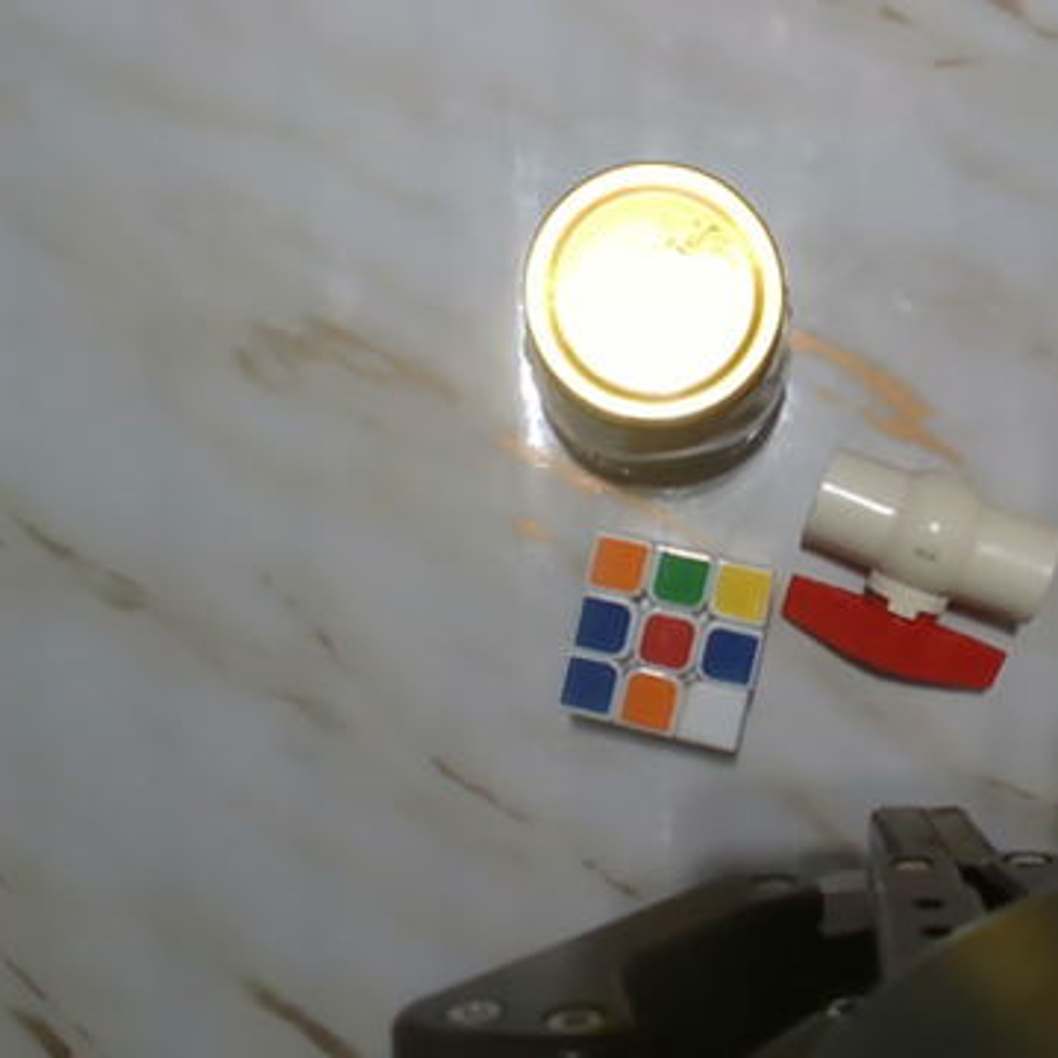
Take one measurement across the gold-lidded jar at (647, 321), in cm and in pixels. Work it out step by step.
Actual size ≈ 7.0 cm
Edges: (527, 321), (786, 321)
Size in the image = 786 - 527 = 259 px
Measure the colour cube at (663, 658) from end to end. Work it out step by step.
Actual size ≈ 5.5 cm
Edges: (646, 733), (689, 550)
Size in the image = sqrt((689 - 646)^2 + (733 - 550)^2) = 188 px
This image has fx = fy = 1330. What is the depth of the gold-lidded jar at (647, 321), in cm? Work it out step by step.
Depth = focal length * actual size / size in the image = 1330 * 7.0 / 259 = 35.9 cm
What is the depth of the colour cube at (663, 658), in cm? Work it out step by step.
Depth = focal length * actual size / size in the image = 1330 * 5.5 / 188 = 38.9 cm
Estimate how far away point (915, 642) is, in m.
0.426
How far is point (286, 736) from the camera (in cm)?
43.9
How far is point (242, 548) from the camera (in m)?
0.442
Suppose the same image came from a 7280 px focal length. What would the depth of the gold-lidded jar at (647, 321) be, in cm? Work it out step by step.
Depth = focal length * actual size / size in the image = 7280 * 7.0 / 259 = 196.8 cm
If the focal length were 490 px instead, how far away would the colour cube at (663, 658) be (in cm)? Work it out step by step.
Depth = focal length * actual size / size in the image = 490 * 5.5 / 188 = 14.3 cm
